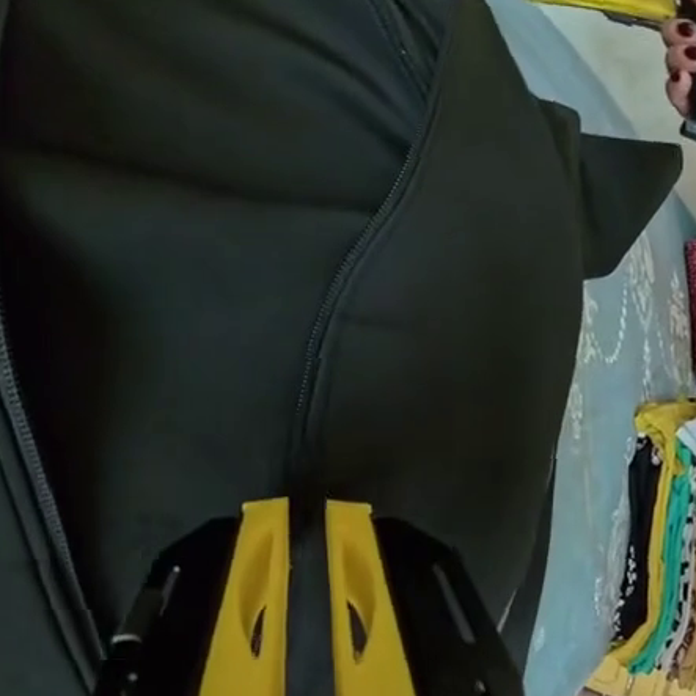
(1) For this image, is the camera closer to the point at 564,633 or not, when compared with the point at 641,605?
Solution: yes
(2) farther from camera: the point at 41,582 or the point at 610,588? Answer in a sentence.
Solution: The point at 610,588 lies farther out.
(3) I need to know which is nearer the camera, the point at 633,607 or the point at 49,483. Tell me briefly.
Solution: The point at 49,483.
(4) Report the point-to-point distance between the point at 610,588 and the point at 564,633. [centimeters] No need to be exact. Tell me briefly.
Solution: Estimated: 14 centimeters.
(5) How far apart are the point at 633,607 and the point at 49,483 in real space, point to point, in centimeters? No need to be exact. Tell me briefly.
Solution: ~64 centimeters
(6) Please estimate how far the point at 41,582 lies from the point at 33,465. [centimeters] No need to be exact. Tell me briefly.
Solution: 4 centimeters
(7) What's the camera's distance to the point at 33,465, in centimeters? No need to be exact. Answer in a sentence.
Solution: It's about 10 centimeters away.
